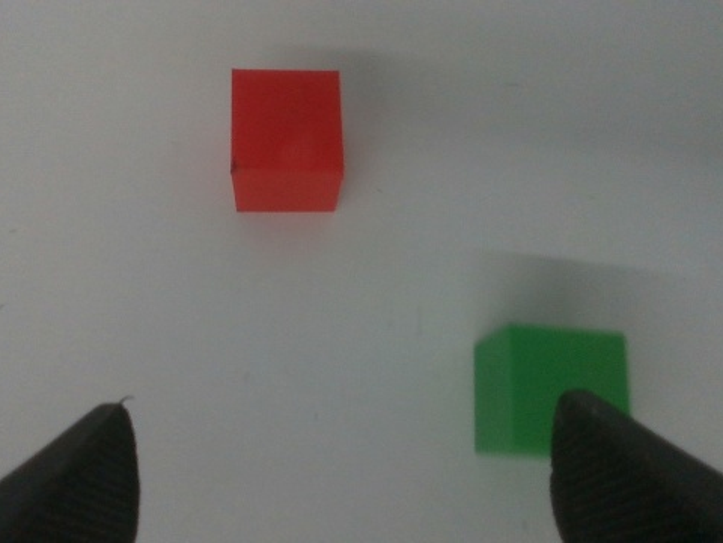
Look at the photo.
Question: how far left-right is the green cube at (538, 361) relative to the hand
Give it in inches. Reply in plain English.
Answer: With respect to the gripper tips, the lateral displacement of the green cube at (538, 361) is 3.2in right.

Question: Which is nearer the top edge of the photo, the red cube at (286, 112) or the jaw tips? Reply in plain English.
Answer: The red cube at (286, 112) is closer to the top edge than the jaw tips.

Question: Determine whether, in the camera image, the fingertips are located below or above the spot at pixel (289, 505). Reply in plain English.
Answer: The fingertips appear above the spot at pixel (289, 505) in the camera image.

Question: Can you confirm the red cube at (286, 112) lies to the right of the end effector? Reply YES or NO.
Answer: NO

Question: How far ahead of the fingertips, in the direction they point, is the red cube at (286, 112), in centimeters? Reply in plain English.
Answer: Projected onto the approach axis, the distance from the fingertips to the red cube at (286, 112) comes to 19.9cm.

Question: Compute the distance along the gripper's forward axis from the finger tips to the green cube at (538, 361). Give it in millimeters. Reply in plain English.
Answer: The approach-axis offset between the TCP and the green cube at (538, 361) is 139mm.

